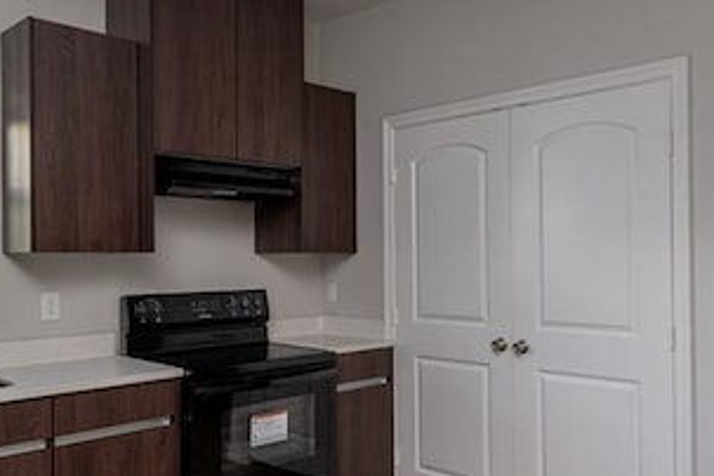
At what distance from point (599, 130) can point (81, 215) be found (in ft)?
6.93

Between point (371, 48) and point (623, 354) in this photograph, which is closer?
point (623, 354)

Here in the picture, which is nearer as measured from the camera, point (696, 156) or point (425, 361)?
point (696, 156)

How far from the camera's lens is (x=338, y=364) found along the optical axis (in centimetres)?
347

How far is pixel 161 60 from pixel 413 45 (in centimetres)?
126

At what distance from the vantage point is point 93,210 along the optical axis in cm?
299

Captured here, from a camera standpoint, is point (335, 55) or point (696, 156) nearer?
point (696, 156)

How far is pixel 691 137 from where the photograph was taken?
8.56 ft

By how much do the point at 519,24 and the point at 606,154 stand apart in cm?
76

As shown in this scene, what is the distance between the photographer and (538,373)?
10.2 ft

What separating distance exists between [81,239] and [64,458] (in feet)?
2.75

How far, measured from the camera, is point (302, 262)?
4.13m

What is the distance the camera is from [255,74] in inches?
136

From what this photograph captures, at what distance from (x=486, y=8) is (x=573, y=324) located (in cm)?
152

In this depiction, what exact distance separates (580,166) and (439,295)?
98 centimetres

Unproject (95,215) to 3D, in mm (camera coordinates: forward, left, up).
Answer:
(2994, 1023, 86)

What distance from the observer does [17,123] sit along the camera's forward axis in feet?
9.74

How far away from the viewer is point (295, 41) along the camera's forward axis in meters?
3.61

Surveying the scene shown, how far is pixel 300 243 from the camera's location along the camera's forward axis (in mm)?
3731

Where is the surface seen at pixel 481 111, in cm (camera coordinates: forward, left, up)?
(335, -60, 59)

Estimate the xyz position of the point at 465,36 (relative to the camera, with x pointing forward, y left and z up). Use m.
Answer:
(3.44, -0.53, 0.97)

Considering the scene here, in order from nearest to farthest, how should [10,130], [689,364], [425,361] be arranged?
[689,364] → [10,130] → [425,361]

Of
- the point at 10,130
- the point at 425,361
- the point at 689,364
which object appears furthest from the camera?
the point at 425,361
